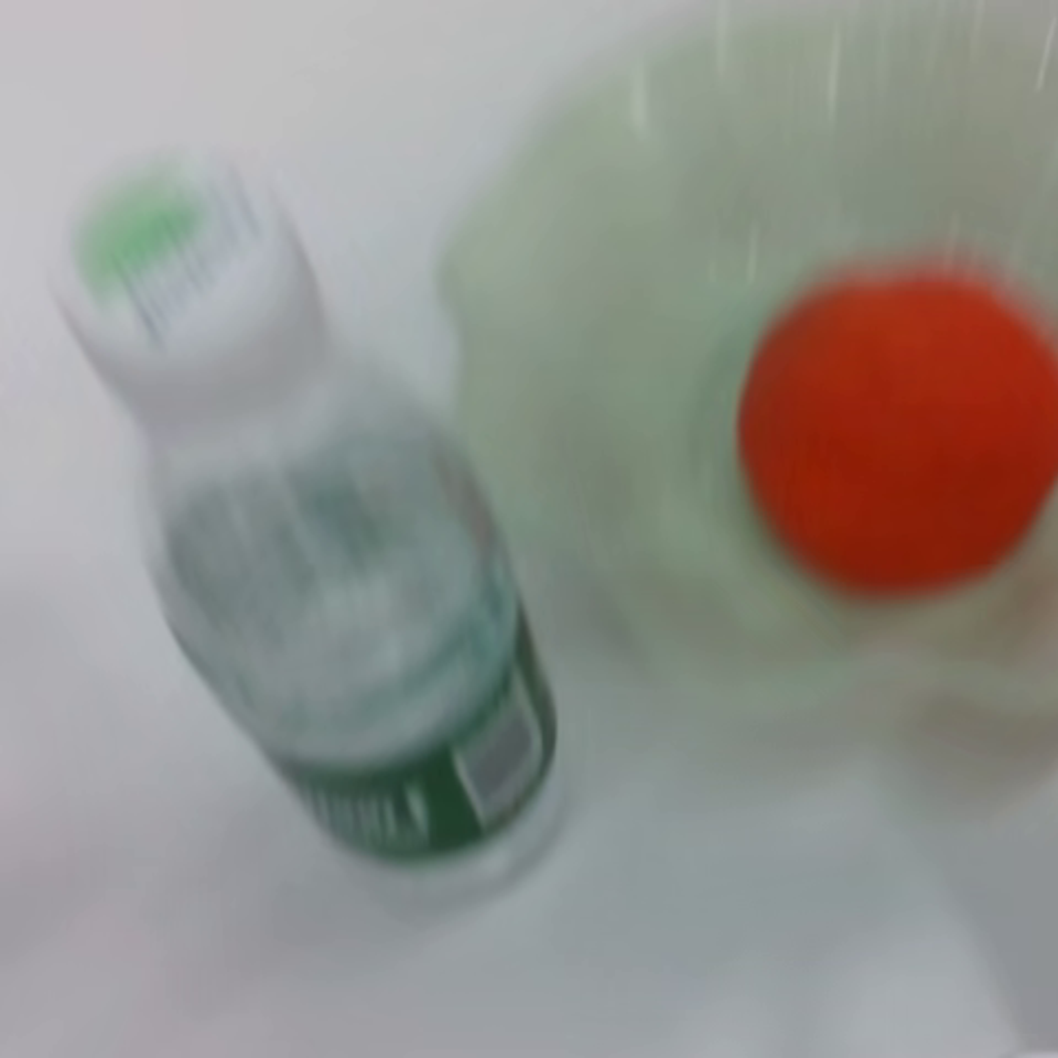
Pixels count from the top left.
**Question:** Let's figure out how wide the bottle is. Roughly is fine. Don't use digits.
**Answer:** five centimetres

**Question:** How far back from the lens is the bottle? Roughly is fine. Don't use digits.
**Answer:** twenty-two centimetres

